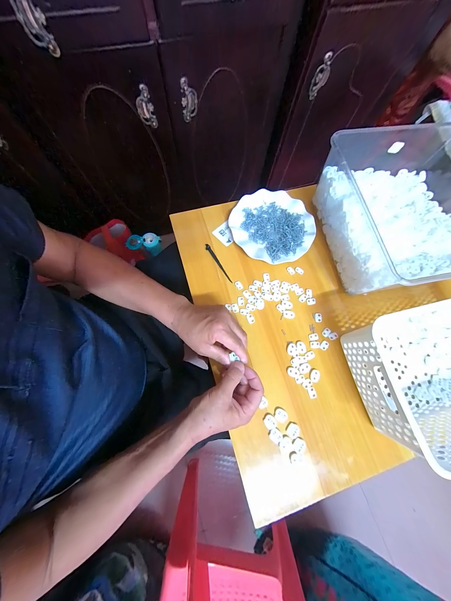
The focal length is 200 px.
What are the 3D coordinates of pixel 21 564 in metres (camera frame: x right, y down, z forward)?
(-0.213, 0.275, 0.206)

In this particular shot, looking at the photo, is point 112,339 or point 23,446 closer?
point 23,446

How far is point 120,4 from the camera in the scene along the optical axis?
0.350 m

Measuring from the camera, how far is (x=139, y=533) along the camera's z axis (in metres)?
0.636

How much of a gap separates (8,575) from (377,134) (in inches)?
31.23

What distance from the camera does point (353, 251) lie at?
37.0cm

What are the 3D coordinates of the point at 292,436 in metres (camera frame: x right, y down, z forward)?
(0.115, 0.235, 0.341)

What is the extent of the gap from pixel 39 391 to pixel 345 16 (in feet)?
2.903

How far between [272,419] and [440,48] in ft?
4.464

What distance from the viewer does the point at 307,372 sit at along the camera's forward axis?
37.4cm

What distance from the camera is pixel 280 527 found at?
0.504m

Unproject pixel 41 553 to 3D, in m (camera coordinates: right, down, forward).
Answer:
(-0.207, 0.286, 0.223)

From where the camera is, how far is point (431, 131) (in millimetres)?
383

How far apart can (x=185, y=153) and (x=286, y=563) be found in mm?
1117

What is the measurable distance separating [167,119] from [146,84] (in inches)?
3.29

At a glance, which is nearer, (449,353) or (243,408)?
(243,408)

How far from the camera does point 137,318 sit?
0.430 meters

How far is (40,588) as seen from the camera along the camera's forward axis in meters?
0.214

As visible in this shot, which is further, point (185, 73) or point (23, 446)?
point (185, 73)

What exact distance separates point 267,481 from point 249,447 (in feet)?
0.172

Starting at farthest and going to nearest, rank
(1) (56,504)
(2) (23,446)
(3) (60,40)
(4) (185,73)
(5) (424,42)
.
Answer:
1. (5) (424,42)
2. (4) (185,73)
3. (3) (60,40)
4. (1) (56,504)
5. (2) (23,446)

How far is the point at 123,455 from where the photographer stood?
0.286 m

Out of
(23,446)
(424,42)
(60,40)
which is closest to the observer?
(23,446)
